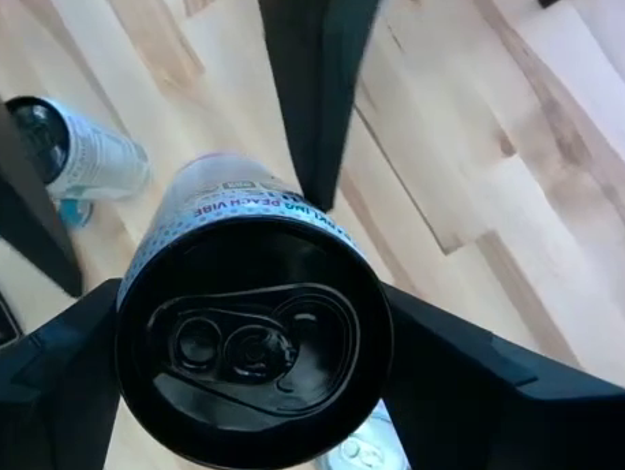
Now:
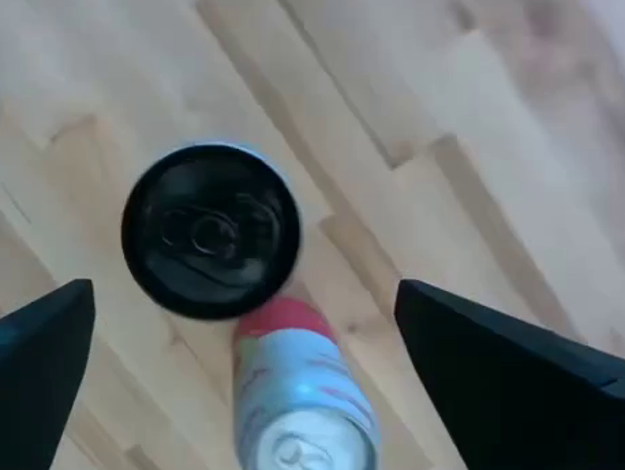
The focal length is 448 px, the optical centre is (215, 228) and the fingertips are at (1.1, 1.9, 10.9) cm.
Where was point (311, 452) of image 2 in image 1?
[368, 450]
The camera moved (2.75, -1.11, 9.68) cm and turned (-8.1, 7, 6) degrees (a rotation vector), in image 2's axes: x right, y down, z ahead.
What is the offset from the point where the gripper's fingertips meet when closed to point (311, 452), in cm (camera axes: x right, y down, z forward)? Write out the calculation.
Match in image 1: (368, 450)
Lens distortion: small
With the camera's turn undone = (368, 450) rotated by (8.1, -7, -6) degrees = (320, 357)
Parallax in y = 357 - 452 = -95 px
Pixels from centre = 357 - 228 = 129 px
Depth = (focal length * move down - pixels from centre * move ahead) / parallax = (448 * (-1.11) - 129 * 9.68) / (-95) = (-497.28 - 1248.72) / (-95) = -1746 / (-95) = 18.4 cm
Right of the camera = (x - centre x) * depth / focal length = (311 - 215) * 18.4 / 448 = 3.9 cm
Down from the camera = (y - centre y) * depth / focal length = (452 - 228) * 18.4 / 448 = 9.2 cm
Offset = (right, down, depth) - fingertips = (3.9, 9.2, 18.4) - (1.1, 1.9, 10.9) = (2.8, 7.3, 7.5) cm
Between the fingers? no
